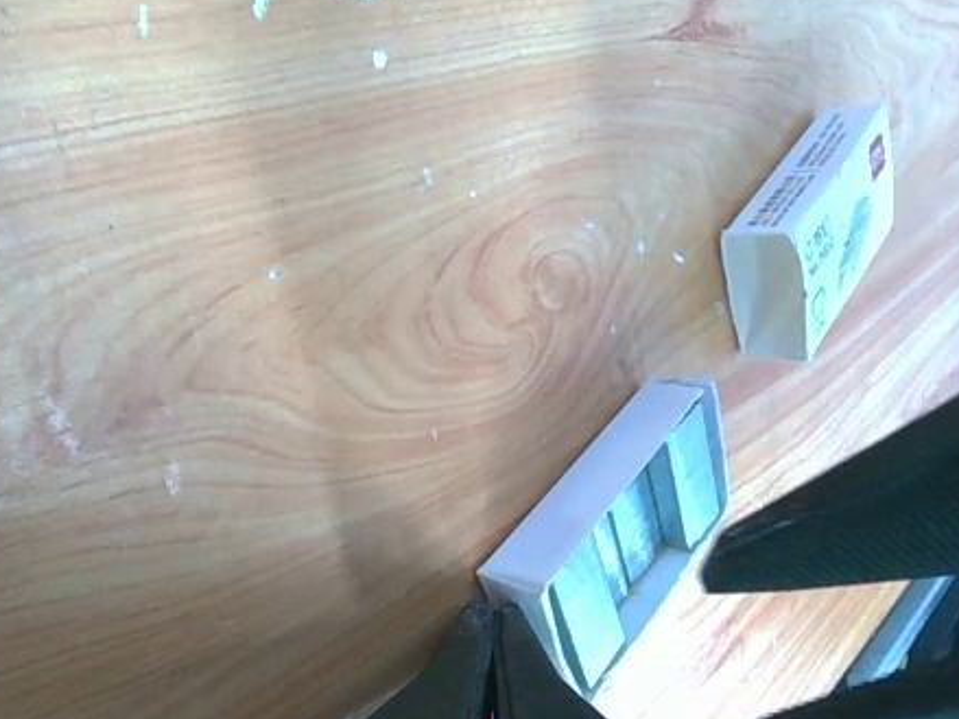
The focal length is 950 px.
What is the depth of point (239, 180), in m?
0.105
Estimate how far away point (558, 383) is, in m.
0.159
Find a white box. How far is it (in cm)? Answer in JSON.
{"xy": [800, 243], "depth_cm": 18.3}
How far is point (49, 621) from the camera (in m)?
0.097
